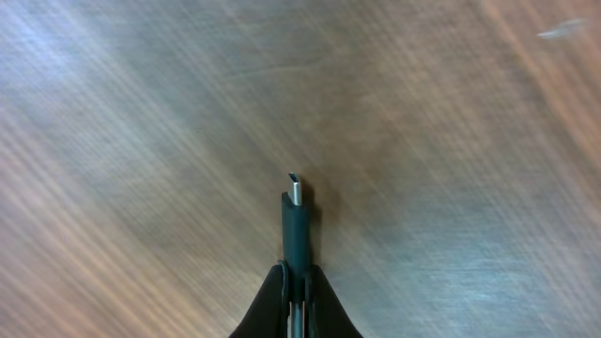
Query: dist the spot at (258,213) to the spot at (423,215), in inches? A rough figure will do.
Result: 2 in
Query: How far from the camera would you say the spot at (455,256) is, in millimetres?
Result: 90 mm
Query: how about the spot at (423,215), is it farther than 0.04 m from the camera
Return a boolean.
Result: true
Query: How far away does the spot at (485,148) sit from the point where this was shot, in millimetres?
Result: 80 mm
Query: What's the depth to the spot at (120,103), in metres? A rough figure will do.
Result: 0.09 m
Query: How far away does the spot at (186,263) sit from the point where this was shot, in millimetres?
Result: 103 mm
